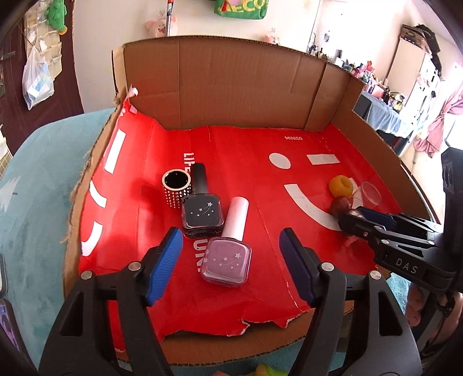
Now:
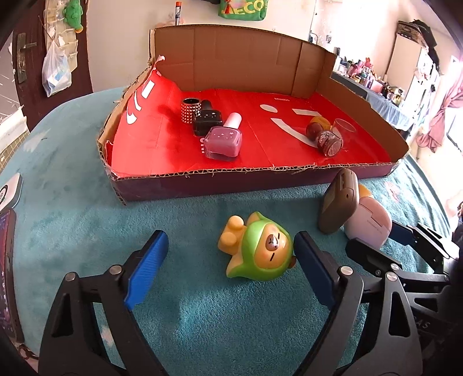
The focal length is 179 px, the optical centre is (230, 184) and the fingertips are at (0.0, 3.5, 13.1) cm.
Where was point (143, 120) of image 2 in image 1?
[111, 226]
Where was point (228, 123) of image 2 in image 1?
[231, 225]
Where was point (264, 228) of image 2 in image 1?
out of view
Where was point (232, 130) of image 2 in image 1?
[239, 247]
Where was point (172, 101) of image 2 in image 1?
[151, 161]
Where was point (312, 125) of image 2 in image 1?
[338, 200]
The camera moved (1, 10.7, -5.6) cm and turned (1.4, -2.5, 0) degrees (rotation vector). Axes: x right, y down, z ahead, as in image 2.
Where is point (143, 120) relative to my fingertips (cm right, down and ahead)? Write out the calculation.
In image 1: (111, 226)
Lens distortion: too large to triangulate
Estimated depth ≈ 17.3 cm
Right of the camera ≈ -9.6 cm
Down from the camera ≈ -7.1 cm
Offset = (right, down, depth) - fingertips = (-9.6, -7.1, 17.3) - (0.0, 3.5, 13.1) = (-9.6, -10.6, 4.2) cm
If I closed now, would that point be between the fingertips? no
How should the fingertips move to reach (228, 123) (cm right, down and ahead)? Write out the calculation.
In image 1: (231, 225)
Lens distortion: small
With the camera's turn undone = (231, 225) rotated by (-1.4, 2.5, 0) degrees = (239, 230)
Shift in y = 230 - 123 = 107 px
Pixels from centre = 230 - 184 = 46 px
Depth = (focal length × move down - pixels from centre × move ahead) / shift = (179 × 10.7 - 46 × (-5.6)) / 107 = (1915.3 - (-257.6)) / 107 = 2172.9 / 107 = 20.3 cm
Right of the camera ≈ -0.2 cm
Down from the camera ≈ -7.2 cm
Offset = (right, down, depth) - fingertips = (-0.2, -7.2, 20.3) - (0.0, 3.5, 13.1) = (-0.2, -10.7, 7.2) cm
If I closed now, would that point be between the fingertips? no
